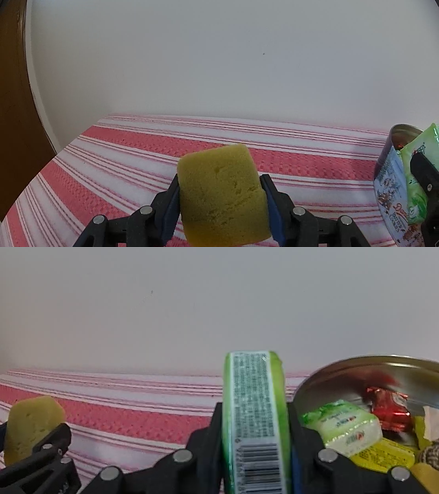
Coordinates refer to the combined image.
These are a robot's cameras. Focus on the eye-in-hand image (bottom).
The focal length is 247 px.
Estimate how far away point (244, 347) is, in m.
0.38
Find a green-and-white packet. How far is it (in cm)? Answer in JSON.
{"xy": [255, 442], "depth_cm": 9.0}
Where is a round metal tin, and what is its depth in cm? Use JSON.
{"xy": [412, 366], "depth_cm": 26.2}
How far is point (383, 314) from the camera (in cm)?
35.5
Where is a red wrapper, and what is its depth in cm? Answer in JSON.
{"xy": [389, 408], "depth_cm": 24.6}
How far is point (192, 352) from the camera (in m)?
0.38
